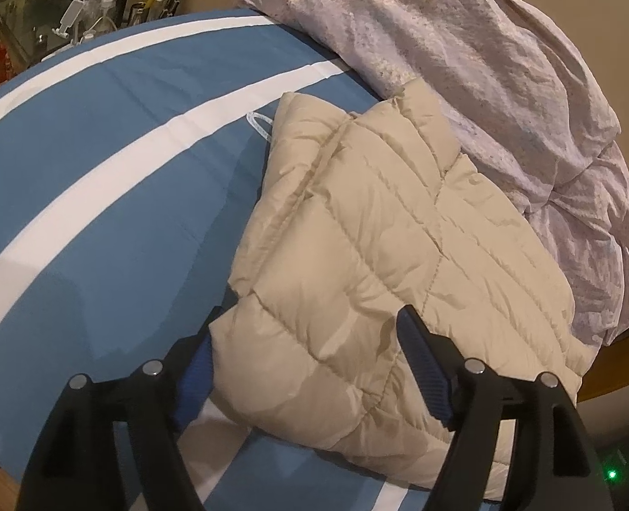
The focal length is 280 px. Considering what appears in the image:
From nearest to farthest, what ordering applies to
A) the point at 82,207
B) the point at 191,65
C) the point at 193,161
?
the point at 82,207 < the point at 193,161 < the point at 191,65

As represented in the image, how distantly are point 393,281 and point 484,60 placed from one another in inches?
15.16

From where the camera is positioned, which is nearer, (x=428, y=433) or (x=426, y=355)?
(x=426, y=355)

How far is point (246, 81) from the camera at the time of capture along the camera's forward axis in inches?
8.63

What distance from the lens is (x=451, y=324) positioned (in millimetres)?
164

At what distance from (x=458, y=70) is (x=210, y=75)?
33.0cm

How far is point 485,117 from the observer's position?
32.8cm

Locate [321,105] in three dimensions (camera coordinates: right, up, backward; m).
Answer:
(0.005, 0.103, -0.177)

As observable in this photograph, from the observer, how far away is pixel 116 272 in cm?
11.3

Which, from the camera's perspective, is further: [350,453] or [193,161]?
[193,161]

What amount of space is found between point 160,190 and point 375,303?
13.1cm

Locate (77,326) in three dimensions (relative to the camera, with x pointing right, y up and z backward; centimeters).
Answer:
(-10.8, -3.5, -9.2)

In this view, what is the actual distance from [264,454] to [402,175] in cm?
17.5

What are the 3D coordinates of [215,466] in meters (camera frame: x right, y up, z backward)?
(-0.047, -0.102, -0.102)

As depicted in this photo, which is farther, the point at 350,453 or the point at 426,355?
the point at 350,453

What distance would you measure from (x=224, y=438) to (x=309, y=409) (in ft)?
0.156

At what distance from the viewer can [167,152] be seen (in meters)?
0.152

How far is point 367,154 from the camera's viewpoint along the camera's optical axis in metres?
0.150

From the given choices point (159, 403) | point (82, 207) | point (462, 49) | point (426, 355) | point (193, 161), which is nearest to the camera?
point (159, 403)

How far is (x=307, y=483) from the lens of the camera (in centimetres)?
12.1

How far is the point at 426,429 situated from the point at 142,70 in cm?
31.1

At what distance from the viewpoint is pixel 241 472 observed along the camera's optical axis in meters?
0.106

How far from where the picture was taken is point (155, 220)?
134 millimetres
